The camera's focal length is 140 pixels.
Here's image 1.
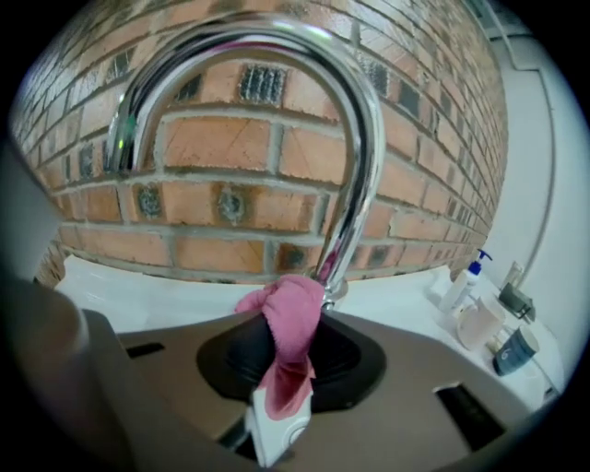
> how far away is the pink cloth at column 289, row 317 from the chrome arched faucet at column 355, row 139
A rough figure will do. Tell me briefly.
roughly 11 cm
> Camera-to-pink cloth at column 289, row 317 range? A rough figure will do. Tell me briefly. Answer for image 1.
Looks like 8 cm.
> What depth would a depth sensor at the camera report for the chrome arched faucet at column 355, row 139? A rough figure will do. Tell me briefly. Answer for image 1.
6 cm.
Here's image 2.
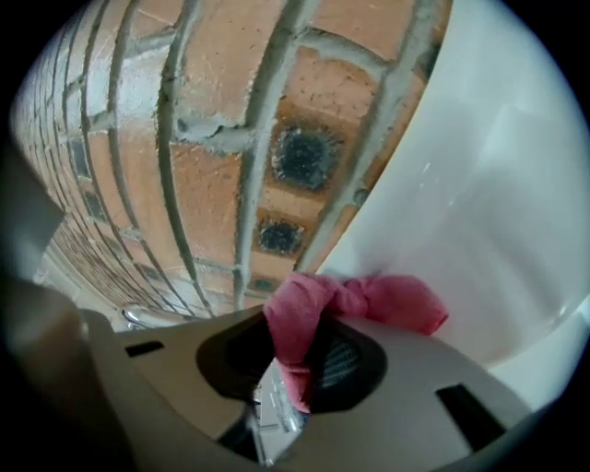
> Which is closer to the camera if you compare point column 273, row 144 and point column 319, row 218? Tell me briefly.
Point column 273, row 144.
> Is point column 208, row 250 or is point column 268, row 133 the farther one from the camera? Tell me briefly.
Probably point column 208, row 250.
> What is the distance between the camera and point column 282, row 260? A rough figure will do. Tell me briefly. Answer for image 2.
13 cm, roughly.
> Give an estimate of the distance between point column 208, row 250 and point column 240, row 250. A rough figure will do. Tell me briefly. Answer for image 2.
Roughly 4 cm in a straight line.
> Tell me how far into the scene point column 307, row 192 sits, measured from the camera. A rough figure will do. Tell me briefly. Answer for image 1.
Approximately 15 cm.
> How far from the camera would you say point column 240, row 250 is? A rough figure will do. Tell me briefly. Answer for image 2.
Point column 240, row 250 sits about 12 cm away.
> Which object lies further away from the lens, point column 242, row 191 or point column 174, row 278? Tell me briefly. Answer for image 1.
Point column 174, row 278 is further.
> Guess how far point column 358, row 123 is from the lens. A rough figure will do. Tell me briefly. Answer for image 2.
Point column 358, row 123 sits about 6 cm away.
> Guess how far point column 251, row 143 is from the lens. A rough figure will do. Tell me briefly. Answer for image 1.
Approximately 12 cm.
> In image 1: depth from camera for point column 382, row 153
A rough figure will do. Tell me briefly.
Depth: 6 cm.
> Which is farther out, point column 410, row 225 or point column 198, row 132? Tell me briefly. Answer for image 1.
Looks like point column 410, row 225.
